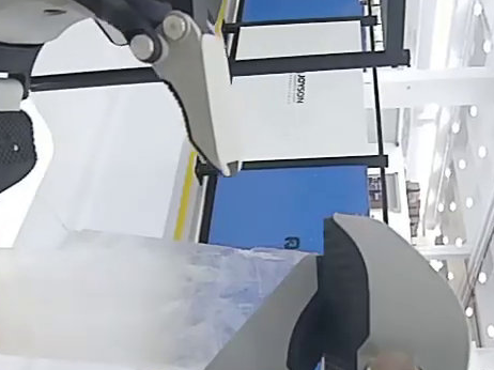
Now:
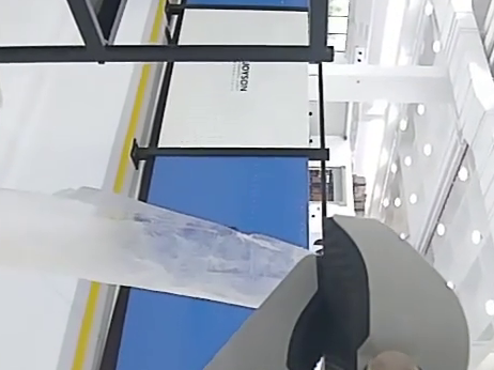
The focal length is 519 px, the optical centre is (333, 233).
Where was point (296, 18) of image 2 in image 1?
[348, 27]
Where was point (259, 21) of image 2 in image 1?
[312, 33]
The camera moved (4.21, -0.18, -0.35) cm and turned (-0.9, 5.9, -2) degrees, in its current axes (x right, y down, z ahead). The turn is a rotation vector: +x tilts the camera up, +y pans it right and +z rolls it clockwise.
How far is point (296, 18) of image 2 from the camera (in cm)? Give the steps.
In image 1: (348, 27)
Lens distortion: too large to triangulate
Depth by eye ≈ 277.9 cm
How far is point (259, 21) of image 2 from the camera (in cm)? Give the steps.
In image 1: (312, 33)
Lens distortion: too large to triangulate
Depth by eye ≈ 278.9 cm
